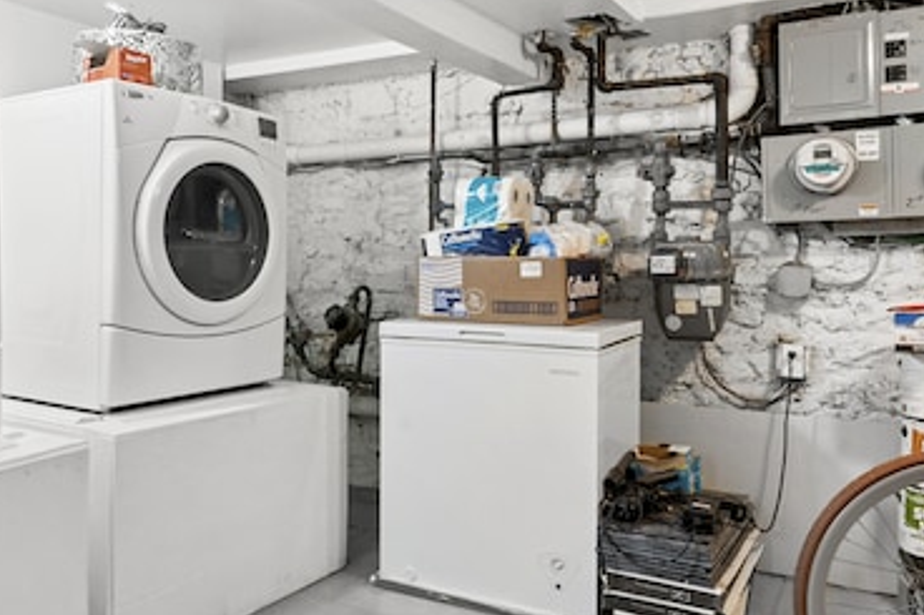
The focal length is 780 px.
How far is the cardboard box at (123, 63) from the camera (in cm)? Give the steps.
Endpoints: (85, 65), (153, 68)
True size ≈ 22.6 cm
Apparent size = √((153 - 85)² + (68 - 65)²) = 68 px
Distance from the camera = focal length × true size / apparent size = 780 × 22.6 / 68 = 259.2 cm
